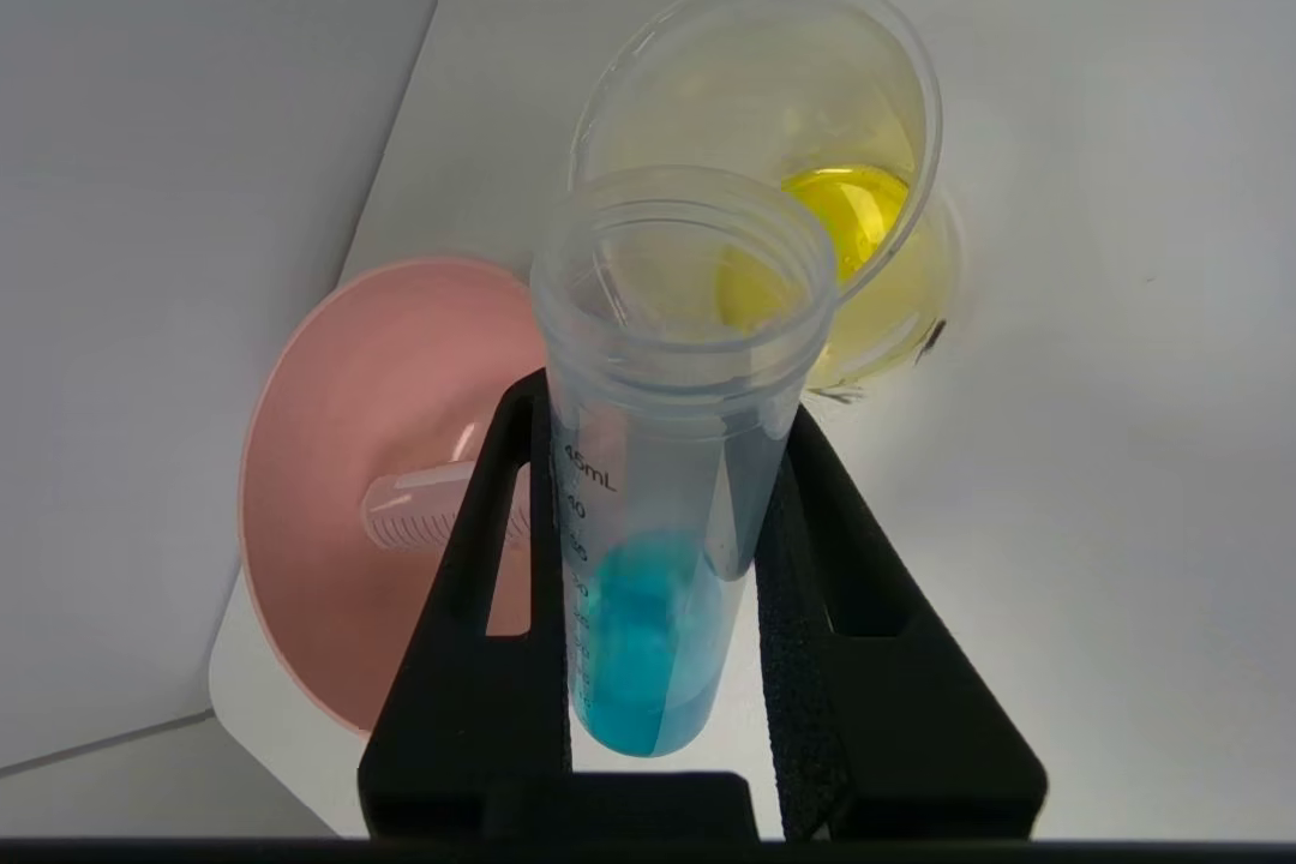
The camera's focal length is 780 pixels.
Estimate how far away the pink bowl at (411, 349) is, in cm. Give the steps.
Real size ≈ 14.2 cm
Edges: (275, 649), (458, 258)
Size in the image = sqrt((458 - 275)^2 + (649 - 258)^2) = 432 px
Depth = focal length * real size / size in the image = 780 * 14.2 / 432 = 25.6 cm
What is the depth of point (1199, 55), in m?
0.216
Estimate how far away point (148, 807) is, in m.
0.381
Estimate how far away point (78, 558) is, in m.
0.302
